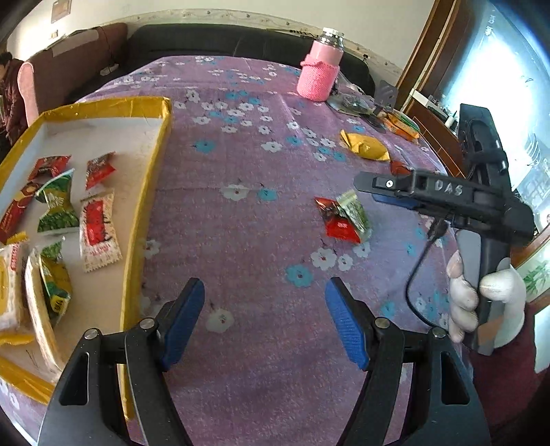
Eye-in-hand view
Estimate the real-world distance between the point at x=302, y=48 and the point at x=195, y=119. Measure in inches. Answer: Approximately 53.7 in
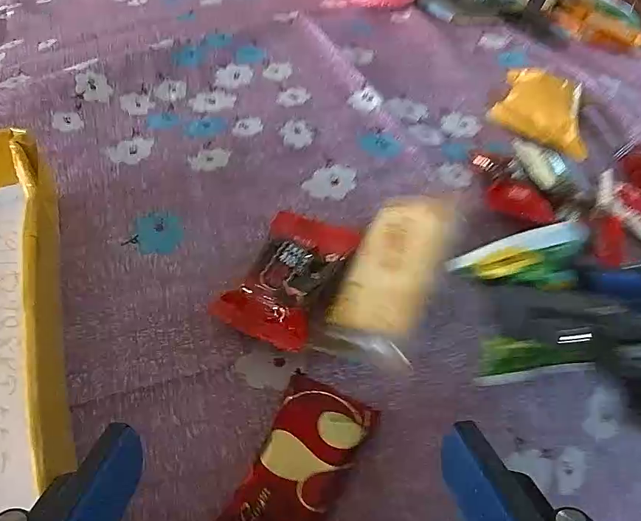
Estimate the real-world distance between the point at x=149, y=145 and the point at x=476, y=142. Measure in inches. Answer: Approximately 7.4 in
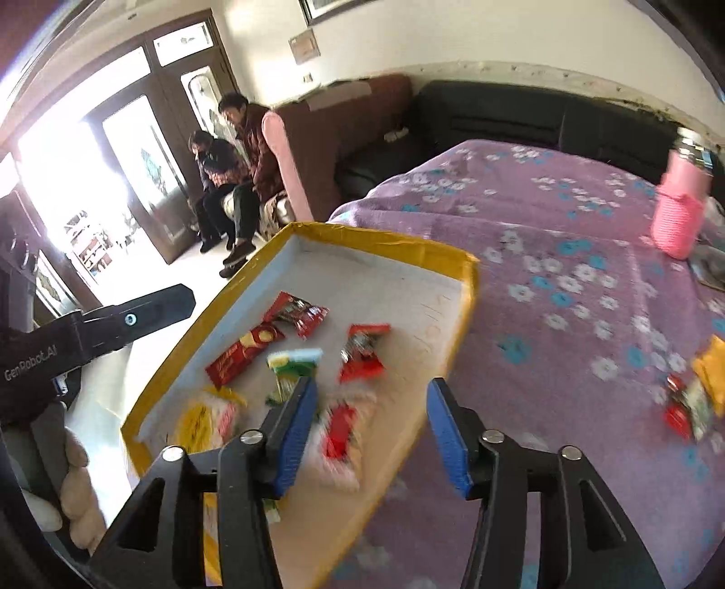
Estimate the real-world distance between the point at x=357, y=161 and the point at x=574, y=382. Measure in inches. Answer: Approximately 52.6 in
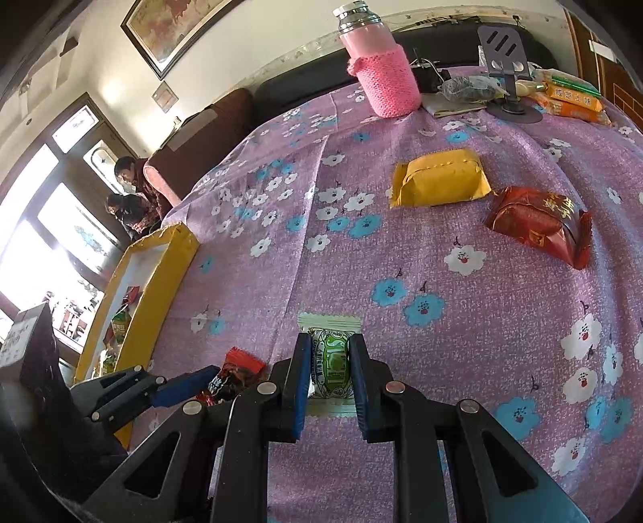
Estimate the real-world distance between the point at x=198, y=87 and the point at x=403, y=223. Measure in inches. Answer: Approximately 93.3 in
